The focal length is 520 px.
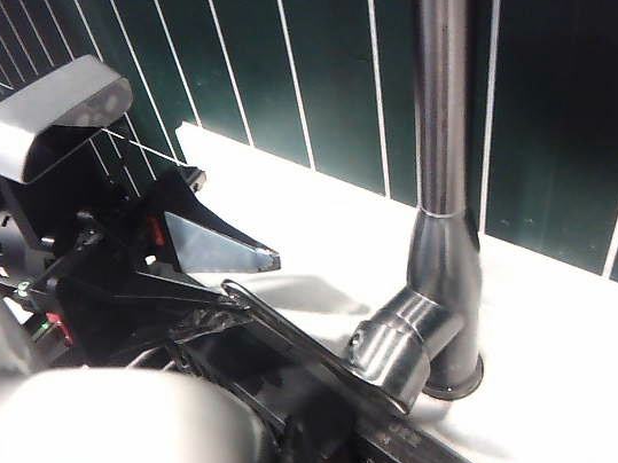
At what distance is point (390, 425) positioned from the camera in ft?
1.04

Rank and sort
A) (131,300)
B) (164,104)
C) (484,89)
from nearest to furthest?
(131,300) → (484,89) → (164,104)

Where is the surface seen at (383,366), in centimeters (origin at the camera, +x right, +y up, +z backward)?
(3.6, -6.5, -25.2)

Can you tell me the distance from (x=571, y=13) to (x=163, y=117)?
1.449 feet

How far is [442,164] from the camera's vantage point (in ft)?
0.73

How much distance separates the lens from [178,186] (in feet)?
0.96

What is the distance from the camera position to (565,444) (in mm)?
296

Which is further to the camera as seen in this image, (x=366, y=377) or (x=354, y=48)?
(x=354, y=48)

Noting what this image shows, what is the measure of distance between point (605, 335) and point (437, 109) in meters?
0.20

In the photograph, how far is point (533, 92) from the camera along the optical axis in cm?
26.8

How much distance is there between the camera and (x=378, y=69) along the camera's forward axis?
1.080 ft

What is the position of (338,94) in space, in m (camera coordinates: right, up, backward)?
(0.021, 0.096, -0.367)

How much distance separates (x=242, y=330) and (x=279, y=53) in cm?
20.7

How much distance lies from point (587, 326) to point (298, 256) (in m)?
0.23

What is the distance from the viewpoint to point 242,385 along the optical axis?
355mm

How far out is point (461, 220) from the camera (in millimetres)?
247

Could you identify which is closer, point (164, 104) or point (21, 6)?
point (164, 104)

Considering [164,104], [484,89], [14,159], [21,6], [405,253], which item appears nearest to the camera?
[14,159]

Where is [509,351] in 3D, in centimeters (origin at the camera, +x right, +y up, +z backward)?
(13.5, -8.1, -34.9)

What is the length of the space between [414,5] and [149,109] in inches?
18.05

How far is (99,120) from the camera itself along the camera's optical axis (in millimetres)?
241

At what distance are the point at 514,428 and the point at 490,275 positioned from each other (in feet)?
0.32
